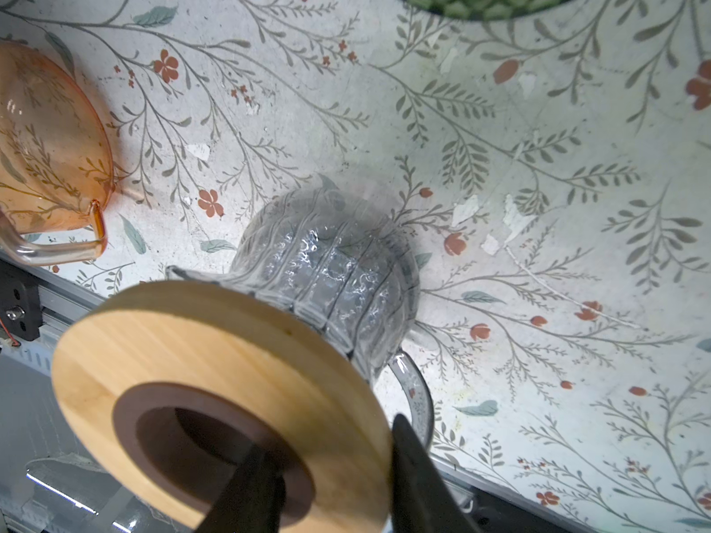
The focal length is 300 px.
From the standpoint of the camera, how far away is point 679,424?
0.19 m

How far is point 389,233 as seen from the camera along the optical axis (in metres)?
0.16

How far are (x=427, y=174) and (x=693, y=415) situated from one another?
0.668ft

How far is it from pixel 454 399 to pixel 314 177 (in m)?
0.17

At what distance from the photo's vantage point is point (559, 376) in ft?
0.64

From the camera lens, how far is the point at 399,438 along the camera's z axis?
85mm

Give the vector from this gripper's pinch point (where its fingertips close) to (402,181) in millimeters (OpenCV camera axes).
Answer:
(32, -92, 69)

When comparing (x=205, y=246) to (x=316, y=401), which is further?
(x=205, y=246)

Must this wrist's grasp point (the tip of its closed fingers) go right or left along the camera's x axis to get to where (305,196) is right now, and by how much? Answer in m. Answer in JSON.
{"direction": "left", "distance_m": 0.024}

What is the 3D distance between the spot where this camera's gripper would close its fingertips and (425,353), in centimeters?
12.2

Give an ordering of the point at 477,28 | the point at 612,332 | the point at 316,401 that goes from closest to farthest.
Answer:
the point at 316,401, the point at 477,28, the point at 612,332

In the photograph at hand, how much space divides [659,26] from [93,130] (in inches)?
11.56

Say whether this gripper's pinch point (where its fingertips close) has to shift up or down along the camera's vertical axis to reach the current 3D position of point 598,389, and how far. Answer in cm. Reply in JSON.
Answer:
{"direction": "down", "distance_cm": 2.2}

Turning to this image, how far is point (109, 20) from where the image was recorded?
156mm

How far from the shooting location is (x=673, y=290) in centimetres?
16.3

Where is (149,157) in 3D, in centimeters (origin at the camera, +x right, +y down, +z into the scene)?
(-13.3, -6.6, 18.4)

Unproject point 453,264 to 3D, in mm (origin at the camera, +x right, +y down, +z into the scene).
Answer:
(56, -1, 178)

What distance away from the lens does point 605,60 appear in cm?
13.2

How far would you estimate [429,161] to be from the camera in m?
0.16

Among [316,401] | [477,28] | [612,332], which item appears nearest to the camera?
[316,401]

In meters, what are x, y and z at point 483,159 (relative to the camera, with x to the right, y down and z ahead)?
(0.064, -0.051, 0.154)

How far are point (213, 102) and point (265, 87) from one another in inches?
1.31

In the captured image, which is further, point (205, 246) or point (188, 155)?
point (205, 246)

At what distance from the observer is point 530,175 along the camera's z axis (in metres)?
0.15

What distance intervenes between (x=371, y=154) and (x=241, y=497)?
0.15 metres

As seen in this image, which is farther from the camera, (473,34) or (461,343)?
(461,343)

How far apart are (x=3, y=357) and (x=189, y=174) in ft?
1.08
